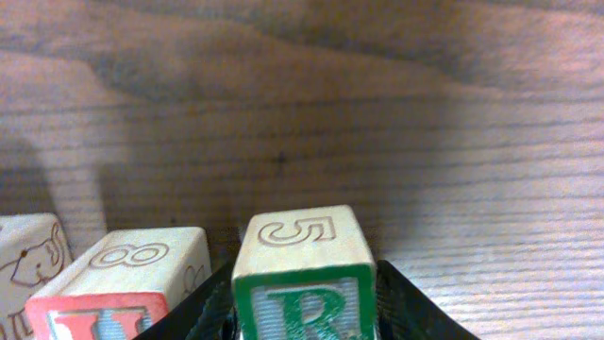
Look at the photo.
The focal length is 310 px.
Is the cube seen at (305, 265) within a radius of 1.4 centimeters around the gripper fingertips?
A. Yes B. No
B. No

